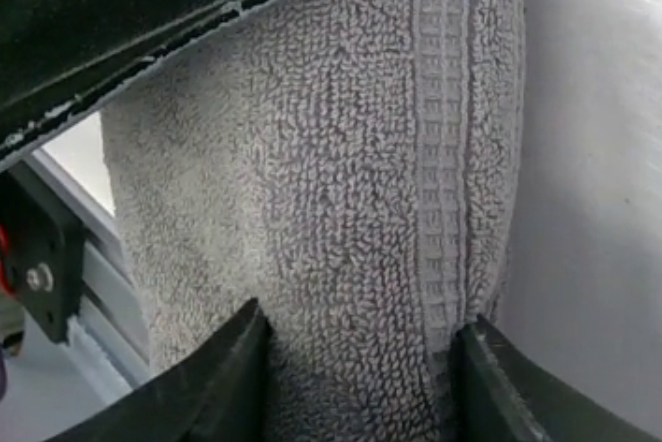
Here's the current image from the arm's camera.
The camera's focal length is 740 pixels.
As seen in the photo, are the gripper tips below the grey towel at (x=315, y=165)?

yes

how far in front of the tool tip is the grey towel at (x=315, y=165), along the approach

6 millimetres

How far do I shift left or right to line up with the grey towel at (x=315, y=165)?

left: 8 millimetres

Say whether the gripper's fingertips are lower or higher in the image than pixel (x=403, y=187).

lower

